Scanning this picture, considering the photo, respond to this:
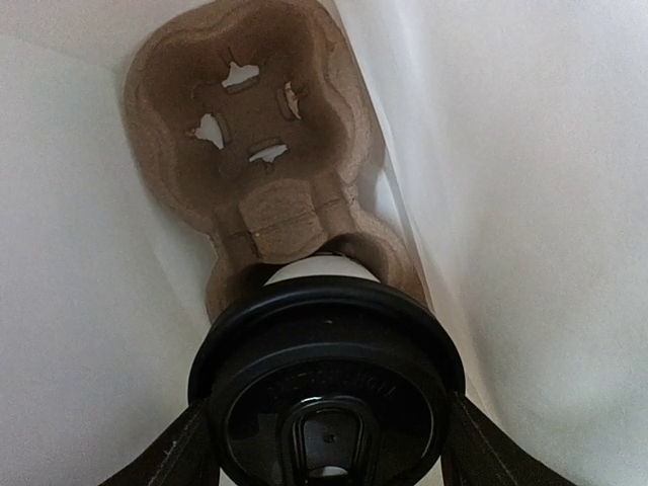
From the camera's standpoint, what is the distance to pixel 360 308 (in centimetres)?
8.6

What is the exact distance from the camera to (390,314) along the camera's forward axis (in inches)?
3.39

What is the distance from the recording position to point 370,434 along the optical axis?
74 mm

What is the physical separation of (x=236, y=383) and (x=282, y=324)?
0.018 metres

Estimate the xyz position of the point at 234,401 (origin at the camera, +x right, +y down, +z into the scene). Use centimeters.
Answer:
(-2.2, 3.9, 7.5)

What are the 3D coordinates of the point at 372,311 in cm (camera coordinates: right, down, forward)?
(1.2, 1.8, 8.6)

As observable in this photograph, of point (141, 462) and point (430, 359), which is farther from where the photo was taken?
point (430, 359)

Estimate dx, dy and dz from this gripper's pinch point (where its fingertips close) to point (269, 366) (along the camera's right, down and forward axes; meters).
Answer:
(-0.014, -0.024, -0.020)

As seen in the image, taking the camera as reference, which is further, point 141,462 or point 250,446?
point 250,446

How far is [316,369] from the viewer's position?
74 millimetres

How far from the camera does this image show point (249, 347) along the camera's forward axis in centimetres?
7.8

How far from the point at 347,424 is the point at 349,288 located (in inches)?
1.36

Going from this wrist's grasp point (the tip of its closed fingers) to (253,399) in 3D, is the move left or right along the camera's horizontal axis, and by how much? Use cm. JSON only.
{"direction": "left", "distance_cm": 1.9}

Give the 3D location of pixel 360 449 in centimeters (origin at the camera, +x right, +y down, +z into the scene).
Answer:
(0.8, 4.9, 7.0)

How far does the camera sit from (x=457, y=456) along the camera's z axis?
0.245ft

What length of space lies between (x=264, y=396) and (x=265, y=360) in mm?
10

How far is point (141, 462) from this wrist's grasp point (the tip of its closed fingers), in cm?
5.5

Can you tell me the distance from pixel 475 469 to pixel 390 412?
2.6 centimetres

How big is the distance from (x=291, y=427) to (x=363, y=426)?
17 mm

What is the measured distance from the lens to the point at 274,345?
0.246 feet

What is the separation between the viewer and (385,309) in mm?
86

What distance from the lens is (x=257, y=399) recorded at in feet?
0.246

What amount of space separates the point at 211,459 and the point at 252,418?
0.022m
